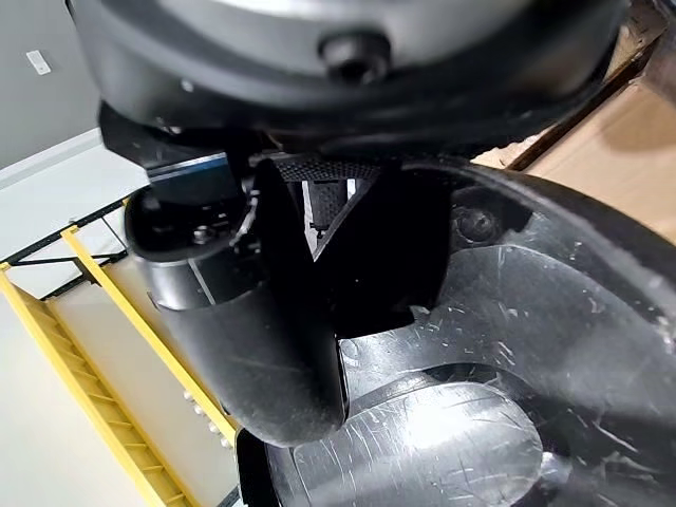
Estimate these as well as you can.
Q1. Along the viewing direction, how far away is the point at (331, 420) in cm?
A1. 8.4 centimeters.

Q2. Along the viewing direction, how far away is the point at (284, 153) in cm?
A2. 6.2 centimeters.

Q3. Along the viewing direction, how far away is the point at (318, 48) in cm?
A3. 4.3 centimeters.

